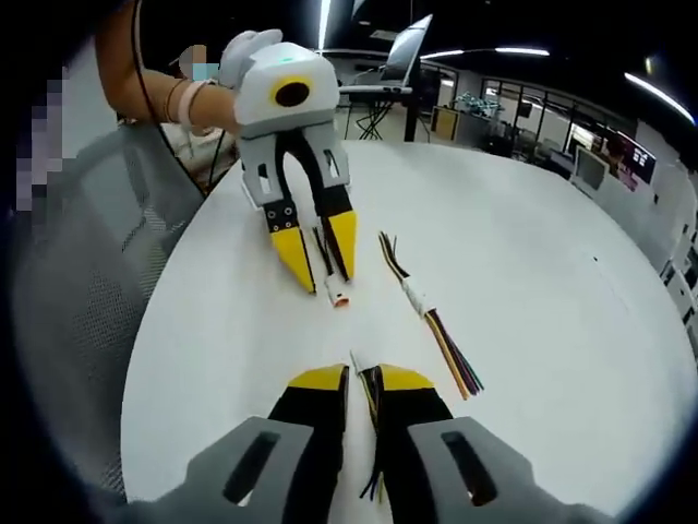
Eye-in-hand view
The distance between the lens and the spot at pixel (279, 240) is sixteen centimetres.
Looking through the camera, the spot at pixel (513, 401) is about eleven centimetres away.
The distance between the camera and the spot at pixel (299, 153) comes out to eighteen centimetres.
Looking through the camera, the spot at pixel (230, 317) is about fifteen centimetres away.
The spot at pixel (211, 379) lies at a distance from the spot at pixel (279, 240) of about eleven centimetres.
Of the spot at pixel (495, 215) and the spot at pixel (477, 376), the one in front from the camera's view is the spot at pixel (477, 376).
